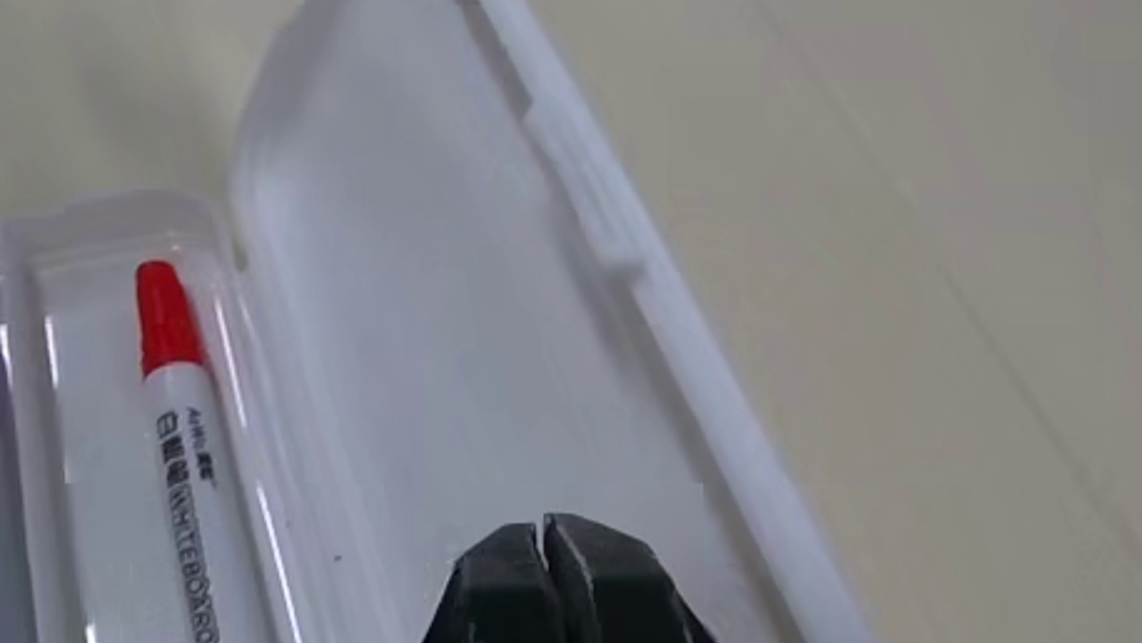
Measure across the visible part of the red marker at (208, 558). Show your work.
Real size ≈ 1.3 cm
Edge pixels: (178, 565), (248, 551)
Size in pixels = √((248 - 178)² + (565 - 551)²) = 71 px
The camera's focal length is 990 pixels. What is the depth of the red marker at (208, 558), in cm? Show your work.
Depth = focal length · real size / size in pixels = 990 · 1.3 / 71 = 18.1 cm
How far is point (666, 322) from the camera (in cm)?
10.1
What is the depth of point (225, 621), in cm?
17.6
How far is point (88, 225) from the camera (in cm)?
23.1
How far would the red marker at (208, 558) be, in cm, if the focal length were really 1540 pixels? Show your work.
Depth = focal length · real size / size in pixels = 1540 · 1.3 / 71 = 28.2 cm
